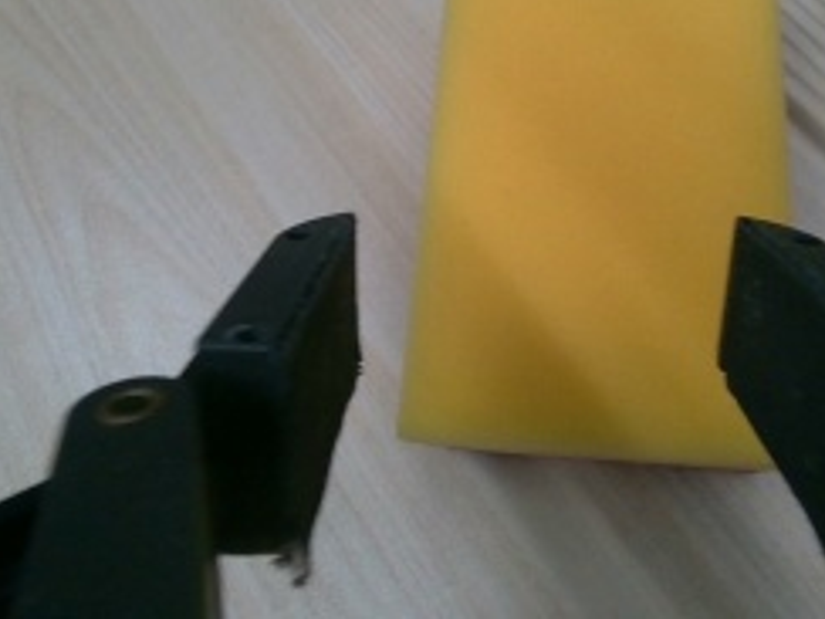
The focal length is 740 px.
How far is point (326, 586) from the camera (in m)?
0.15
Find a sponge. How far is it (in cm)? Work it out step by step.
Pixel: (606, 177)
Opposite edges: (426, 181), (790, 206)
Size in the image = sqrt((790 - 426)^2 + (206 - 181)^2) = 365 px
Physical size: about 6.6 cm
Distance from the camera = focal length * physical size / size in the image = 740 * 6.6 / 365 = 13.4 cm
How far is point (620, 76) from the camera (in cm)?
14.6
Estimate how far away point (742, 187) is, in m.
0.13
